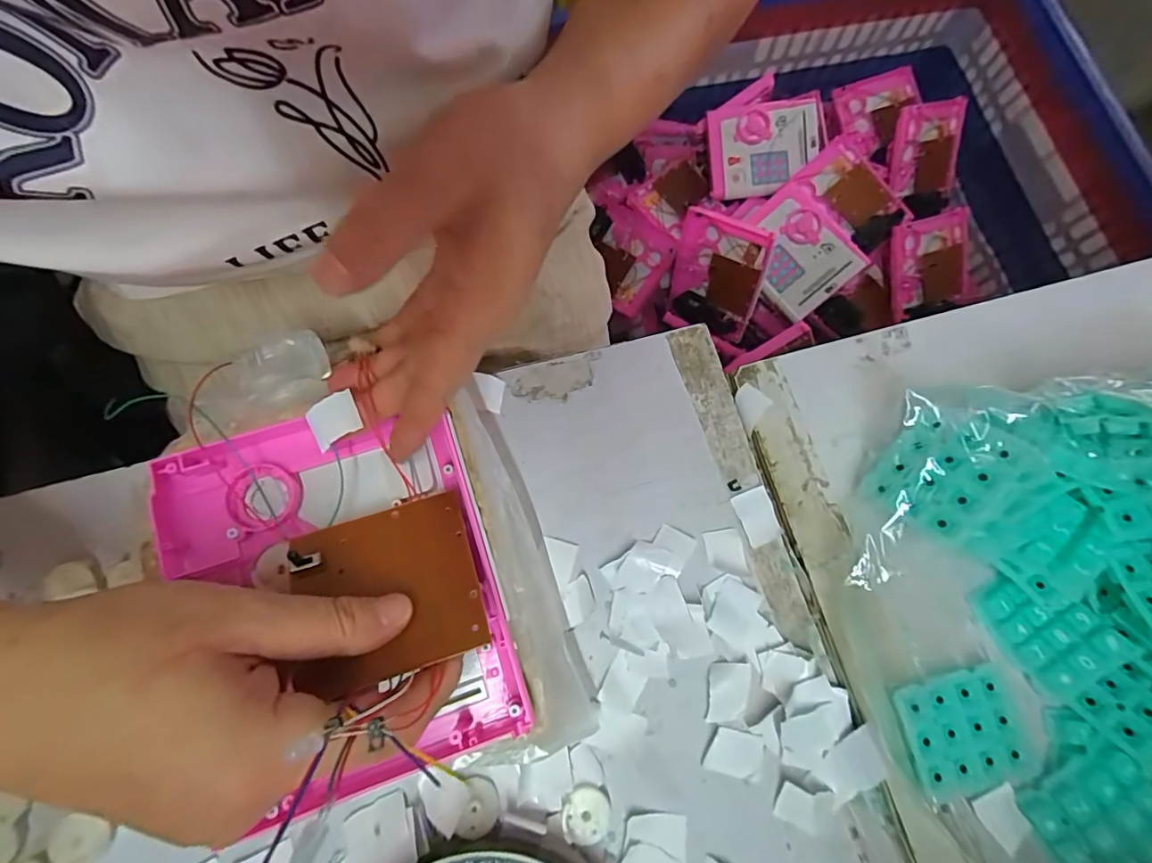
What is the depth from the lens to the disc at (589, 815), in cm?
23.9
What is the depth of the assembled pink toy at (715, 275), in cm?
72.9
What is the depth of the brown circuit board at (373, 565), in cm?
20.9
